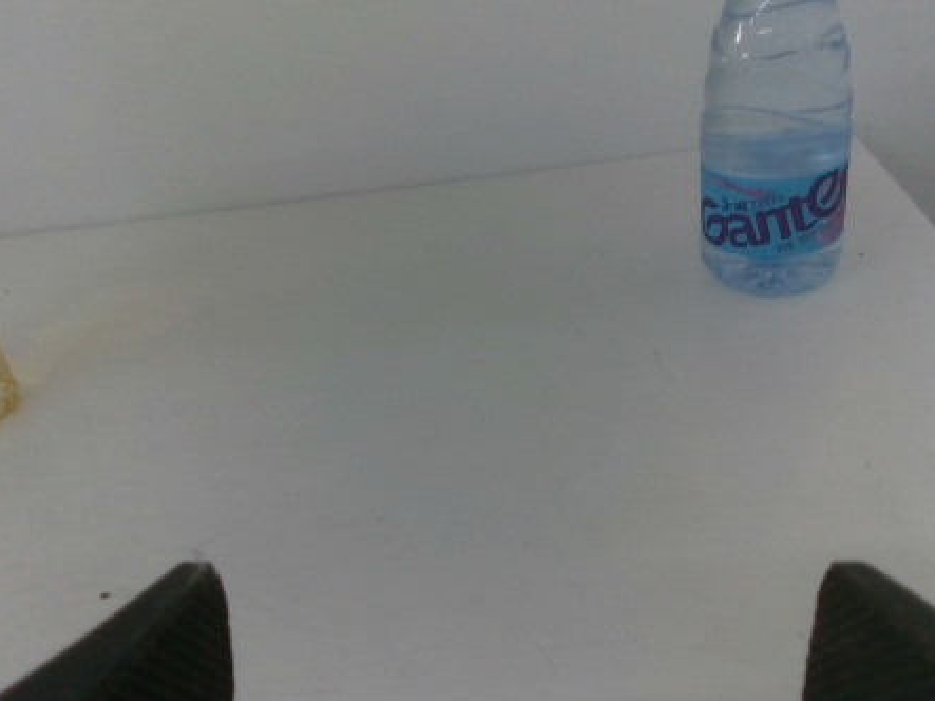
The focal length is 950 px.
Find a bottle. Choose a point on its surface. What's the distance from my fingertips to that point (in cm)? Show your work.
Where the fingertips would meet: pixel (513, 642), depth: about 11.9 cm
Bottle: pixel (775, 134), depth: about 41.3 cm
Ahead = object depth - fingertip depth = 41.3 - 11.9 = 29.4 cm
Right of the fingertips: about 13.1 cm
Down from the fingertips: about -14.0 cm
Total distance = sqrt(ahead^2 + right^2 + down^2) = sqrt(29.4^2 + 13.1^2 + (-14.0)^2) = 35.1 cm
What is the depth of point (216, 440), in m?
0.415
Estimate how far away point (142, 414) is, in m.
0.439
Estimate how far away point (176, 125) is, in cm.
60.5
